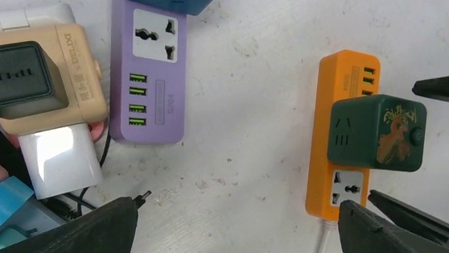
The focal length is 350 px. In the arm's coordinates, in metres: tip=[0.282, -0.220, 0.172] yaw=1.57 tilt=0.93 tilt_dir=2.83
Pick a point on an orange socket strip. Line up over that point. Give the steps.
Orange socket strip: at (348, 68)
Going straight down, the gripper lands at: (174, 182)
Error right in the image ≈ 0.152 m
Error up in the image ≈ 0.103 m
Image right, in the arm's axes = (cos(yaw), sin(yaw)) = (cos(1.57), sin(1.57)) = (0.001, 1.000)
Image up, in the arm's axes = (-sin(yaw), cos(yaw)) = (-1.000, 0.001)
Move = error right × image right + error up × image up = 0.152 × (0.001, 1.000) + 0.103 × (-1.000, 0.001) = (-0.103, 0.152) m
Target = tip + move = (0.282, -0.220) + (-0.103, 0.152) = (0.179, -0.068) m
Length of the move = √((-0.103)² + 0.152²) = 0.184 m
Already lined up (within 0.02 m)? 0.184 ≥ 0.02, so no
